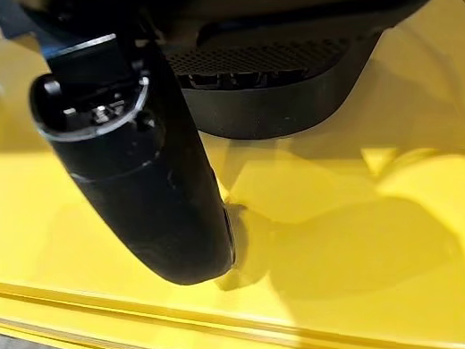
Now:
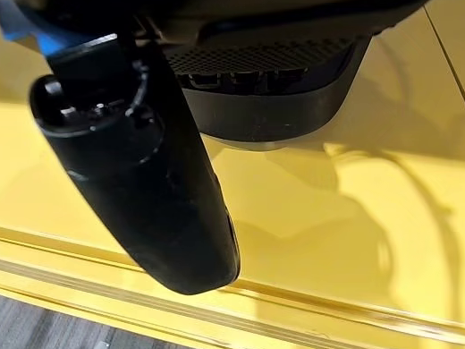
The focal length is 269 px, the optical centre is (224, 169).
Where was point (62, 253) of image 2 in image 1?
[104, 314]
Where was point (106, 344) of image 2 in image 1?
out of view
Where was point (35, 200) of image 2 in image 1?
[71, 253]
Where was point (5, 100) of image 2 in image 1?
[34, 151]
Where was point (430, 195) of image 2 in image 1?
out of view
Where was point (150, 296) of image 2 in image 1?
out of view
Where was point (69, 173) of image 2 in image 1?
on the gripper
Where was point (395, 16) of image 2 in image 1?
on the gripper
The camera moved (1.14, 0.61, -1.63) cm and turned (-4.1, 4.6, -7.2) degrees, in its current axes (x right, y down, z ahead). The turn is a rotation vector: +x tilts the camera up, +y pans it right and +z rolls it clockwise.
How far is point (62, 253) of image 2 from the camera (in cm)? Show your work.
Match in image 1: (104, 314)
Lens distortion: small
With the camera's turn undone = (104, 314) rotated by (4.1, -4.6, 7.2) degrees = (65, 278)
Shift in y = 278 - 253 = 25 px
Pixels from centre = 278 - 169 = 109 px
Depth = (focal length × move down - pixels from centre × move ahead) / shift = (269 × 0.61 - 109 × (-1.63)) / 25 = (164.09 - (-177.67)) / 25 = 341.76 / 25 = 13.7 cm
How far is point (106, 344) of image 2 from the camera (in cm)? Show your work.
Match in image 1: out of view, so can't triangulate
Depth by eye ≈ 64.7 cm
